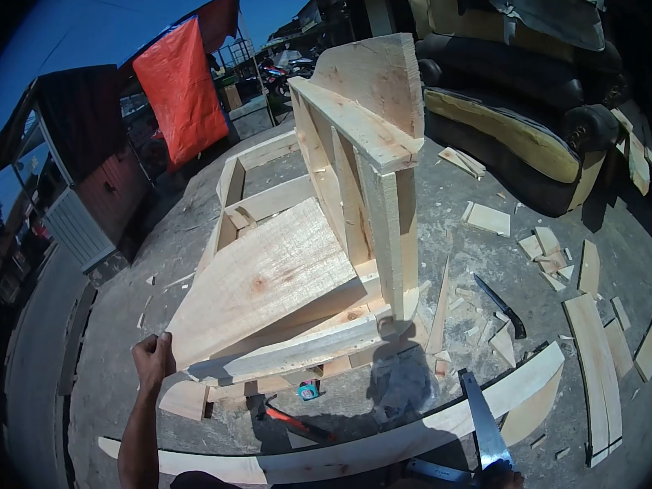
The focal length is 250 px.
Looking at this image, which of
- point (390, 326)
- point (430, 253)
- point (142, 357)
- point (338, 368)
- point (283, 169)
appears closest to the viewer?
point (142, 357)

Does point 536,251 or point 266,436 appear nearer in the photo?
point 266,436

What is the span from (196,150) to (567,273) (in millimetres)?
3005

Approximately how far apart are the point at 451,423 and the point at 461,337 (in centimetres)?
27.1

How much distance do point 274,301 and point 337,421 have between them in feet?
1.52

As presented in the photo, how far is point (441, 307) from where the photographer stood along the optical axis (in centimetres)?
72.0

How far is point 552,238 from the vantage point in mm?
685

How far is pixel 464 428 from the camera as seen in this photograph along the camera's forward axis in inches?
16.96

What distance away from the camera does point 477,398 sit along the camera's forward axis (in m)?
0.47

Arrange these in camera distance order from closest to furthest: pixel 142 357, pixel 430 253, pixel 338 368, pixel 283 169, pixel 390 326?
pixel 142 357 < pixel 390 326 < pixel 338 368 < pixel 430 253 < pixel 283 169

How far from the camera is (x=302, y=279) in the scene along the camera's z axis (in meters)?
0.40

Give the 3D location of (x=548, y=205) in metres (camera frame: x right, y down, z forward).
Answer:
(1.005, -0.185, 0.787)

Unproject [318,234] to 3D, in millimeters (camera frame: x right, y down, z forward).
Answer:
(-13, -16, 402)

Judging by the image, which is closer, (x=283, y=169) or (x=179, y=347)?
(x=179, y=347)

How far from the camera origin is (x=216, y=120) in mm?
2209

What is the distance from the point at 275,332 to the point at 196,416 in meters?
0.46

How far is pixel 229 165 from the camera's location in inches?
66.22

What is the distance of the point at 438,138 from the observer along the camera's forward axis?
1.40m

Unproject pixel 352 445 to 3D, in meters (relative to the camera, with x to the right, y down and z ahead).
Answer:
(0.067, 0.536, 0.506)

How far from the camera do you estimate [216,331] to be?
39.3 cm

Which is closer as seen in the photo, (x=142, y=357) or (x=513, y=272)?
(x=142, y=357)

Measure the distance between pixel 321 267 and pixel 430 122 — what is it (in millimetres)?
1486

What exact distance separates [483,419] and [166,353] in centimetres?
74.9
